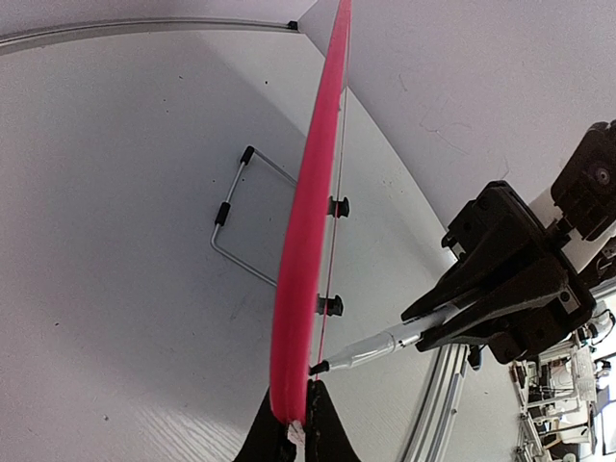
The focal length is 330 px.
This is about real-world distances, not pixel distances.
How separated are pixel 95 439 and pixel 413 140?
810mm

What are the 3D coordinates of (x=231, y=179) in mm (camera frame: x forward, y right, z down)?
(381, -81, -54)

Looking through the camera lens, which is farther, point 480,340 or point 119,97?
point 119,97

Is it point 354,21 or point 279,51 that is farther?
point 354,21

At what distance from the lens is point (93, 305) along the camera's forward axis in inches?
8.82

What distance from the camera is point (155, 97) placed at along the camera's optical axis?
35.2 centimetres

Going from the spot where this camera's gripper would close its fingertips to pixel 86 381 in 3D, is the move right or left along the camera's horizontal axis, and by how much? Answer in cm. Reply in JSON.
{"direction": "left", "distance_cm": 16.3}

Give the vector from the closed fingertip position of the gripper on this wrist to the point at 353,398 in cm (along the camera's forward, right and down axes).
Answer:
(26.7, 6.6, 16.1)

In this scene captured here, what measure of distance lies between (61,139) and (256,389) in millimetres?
309

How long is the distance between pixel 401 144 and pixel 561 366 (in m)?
3.68

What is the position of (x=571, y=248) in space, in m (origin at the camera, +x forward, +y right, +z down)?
(0.138, 0.150, 0.013)

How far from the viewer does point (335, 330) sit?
0.39m

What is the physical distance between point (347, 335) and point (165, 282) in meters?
0.24

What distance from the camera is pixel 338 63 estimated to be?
9.1 cm

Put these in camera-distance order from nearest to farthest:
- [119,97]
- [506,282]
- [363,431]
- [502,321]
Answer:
[506,282], [502,321], [119,97], [363,431]

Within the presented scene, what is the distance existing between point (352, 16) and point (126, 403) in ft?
2.79

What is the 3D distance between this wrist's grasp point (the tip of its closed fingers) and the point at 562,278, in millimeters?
139

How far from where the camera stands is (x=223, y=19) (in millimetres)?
548

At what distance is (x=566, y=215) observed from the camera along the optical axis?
121 mm

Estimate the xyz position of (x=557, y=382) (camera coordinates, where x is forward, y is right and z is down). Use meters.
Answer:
(2.658, 2.974, 1.812)

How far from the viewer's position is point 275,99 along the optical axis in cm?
51.4

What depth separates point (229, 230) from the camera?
13.75 inches

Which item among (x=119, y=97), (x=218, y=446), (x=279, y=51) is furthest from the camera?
(x=279, y=51)

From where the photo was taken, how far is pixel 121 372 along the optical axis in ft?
0.71

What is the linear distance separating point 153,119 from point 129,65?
0.303 ft

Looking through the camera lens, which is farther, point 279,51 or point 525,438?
point 525,438

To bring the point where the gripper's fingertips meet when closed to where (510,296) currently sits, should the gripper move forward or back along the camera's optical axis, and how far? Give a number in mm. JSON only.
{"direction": "forward", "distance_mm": 33}
